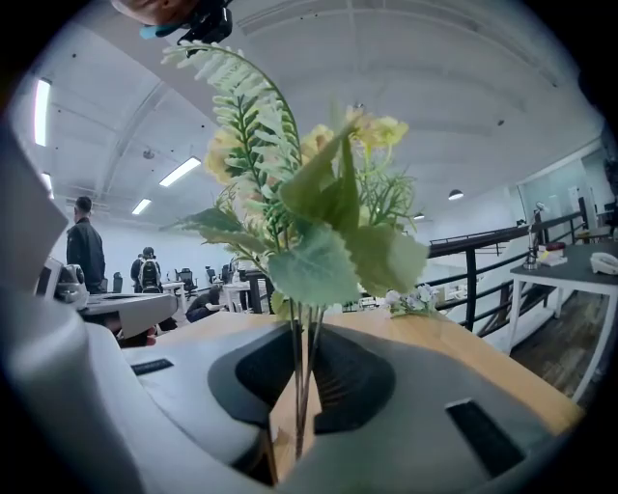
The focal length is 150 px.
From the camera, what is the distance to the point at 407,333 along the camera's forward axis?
403 millimetres

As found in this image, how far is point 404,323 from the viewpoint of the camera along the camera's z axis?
1.522 feet

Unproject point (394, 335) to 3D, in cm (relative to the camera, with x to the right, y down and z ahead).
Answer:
(29.2, 29.7, 41.4)

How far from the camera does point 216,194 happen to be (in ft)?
14.535

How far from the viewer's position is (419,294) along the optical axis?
52.3cm

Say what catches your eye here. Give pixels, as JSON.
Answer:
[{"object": "thin stems", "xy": [297, 381]}]

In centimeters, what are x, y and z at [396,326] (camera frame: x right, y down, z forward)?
(32.7, 29.2, 46.0)

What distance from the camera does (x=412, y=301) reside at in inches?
20.83

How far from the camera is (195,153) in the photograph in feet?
8.178

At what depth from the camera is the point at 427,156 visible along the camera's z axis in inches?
127.34

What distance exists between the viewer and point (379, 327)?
48.5cm
